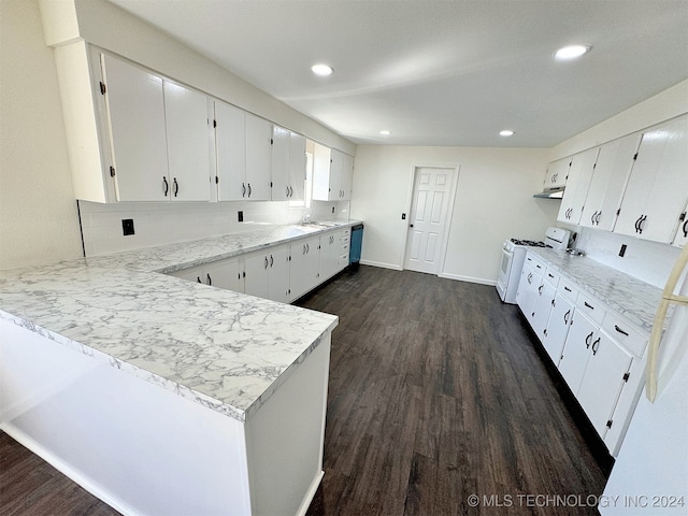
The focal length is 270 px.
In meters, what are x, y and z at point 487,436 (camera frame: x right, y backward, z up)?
(0.93, -1.77, -1.16)

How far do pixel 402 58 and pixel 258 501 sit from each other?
8.04 feet

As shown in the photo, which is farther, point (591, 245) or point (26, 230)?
point (591, 245)

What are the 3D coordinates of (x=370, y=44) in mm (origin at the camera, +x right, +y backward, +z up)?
(166, -1726, 1348)

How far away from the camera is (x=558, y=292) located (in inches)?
102

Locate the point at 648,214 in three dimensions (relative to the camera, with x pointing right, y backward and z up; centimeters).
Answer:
(224, -201, 32)

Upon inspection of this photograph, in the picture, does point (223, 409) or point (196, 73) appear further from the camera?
point (196, 73)

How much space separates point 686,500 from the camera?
0.88 meters

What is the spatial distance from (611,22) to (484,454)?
242 centimetres

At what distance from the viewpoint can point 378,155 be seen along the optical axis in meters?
5.27

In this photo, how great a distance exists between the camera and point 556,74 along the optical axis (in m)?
1.93

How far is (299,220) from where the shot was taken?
14.3 feet

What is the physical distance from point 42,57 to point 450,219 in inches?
200

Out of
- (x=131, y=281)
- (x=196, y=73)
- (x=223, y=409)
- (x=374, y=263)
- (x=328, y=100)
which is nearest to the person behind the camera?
(x=223, y=409)

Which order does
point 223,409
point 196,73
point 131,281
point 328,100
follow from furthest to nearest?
point 328,100, point 196,73, point 131,281, point 223,409

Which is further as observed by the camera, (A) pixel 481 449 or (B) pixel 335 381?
(B) pixel 335 381

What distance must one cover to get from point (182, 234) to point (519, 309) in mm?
4306

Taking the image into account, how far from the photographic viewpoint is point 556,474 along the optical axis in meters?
1.55

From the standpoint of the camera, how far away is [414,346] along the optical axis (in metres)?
2.79

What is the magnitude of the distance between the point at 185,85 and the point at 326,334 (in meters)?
2.13

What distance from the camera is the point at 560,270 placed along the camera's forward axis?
103 inches

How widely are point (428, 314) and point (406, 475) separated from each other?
89.7 inches

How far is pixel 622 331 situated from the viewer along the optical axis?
1.64m
